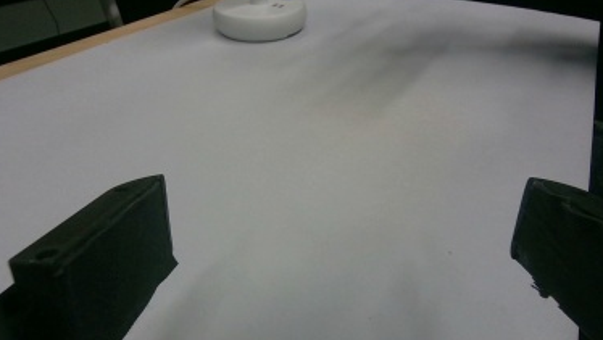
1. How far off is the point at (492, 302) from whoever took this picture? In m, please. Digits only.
0.164
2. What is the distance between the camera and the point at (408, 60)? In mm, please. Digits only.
378
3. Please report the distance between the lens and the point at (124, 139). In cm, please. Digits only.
27.6
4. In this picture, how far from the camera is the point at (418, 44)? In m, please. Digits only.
0.412
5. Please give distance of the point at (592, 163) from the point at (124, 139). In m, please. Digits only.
0.357
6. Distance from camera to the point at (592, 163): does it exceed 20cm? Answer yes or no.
Yes
